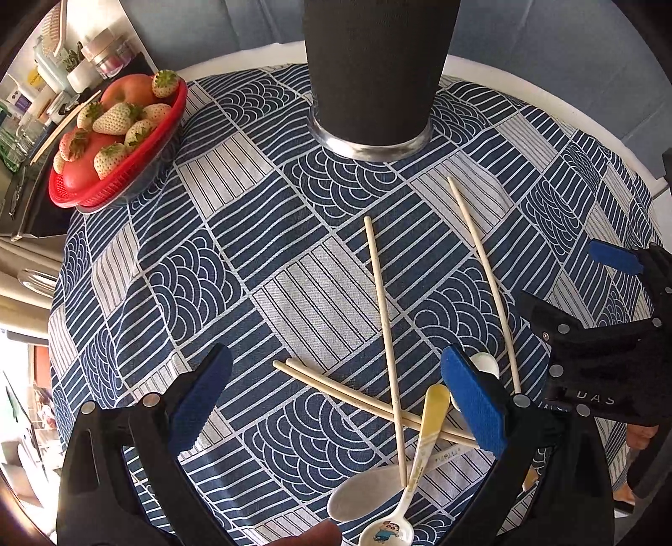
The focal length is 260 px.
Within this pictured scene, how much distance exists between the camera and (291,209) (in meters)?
0.19

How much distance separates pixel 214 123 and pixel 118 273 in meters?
0.18

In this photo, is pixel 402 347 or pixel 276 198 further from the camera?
pixel 276 198

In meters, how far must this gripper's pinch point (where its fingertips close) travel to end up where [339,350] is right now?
0.03

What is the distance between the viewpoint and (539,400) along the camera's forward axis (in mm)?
140

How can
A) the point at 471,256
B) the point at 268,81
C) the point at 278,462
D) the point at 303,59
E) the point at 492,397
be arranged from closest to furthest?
the point at 492,397, the point at 278,462, the point at 471,256, the point at 268,81, the point at 303,59

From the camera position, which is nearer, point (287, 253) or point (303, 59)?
point (287, 253)

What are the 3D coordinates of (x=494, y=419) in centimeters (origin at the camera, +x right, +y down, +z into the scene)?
(5.0, 4.6, 6.1)

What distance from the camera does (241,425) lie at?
0.15 meters

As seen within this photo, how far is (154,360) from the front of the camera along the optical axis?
0.529ft

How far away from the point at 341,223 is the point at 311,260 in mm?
35

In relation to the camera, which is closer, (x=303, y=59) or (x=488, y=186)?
(x=488, y=186)

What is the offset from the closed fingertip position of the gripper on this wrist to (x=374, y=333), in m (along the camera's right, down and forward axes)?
(0.026, 0.004, 0.033)

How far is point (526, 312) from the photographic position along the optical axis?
123 millimetres

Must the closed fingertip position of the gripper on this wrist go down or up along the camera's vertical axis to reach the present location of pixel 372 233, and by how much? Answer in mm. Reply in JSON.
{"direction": "up", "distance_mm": 62}

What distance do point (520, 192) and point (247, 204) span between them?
9.60 inches

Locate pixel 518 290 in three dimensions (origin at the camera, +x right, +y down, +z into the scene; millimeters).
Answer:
(144, 14, 165)

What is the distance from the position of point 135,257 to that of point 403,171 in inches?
9.77

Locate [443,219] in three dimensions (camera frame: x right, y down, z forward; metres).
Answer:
(0.083, -0.040, 0.182)

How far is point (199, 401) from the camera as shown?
0.08 meters

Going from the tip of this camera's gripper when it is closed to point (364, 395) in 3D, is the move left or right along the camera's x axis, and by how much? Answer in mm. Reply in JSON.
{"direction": "right", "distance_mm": 19}

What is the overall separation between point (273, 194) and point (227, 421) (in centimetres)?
17.3

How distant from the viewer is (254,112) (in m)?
0.22

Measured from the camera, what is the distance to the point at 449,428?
13.7cm

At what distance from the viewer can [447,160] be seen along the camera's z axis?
197 mm

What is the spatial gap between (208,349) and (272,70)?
1.029 ft

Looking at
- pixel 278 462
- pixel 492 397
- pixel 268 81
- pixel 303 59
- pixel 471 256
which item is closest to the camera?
pixel 492 397
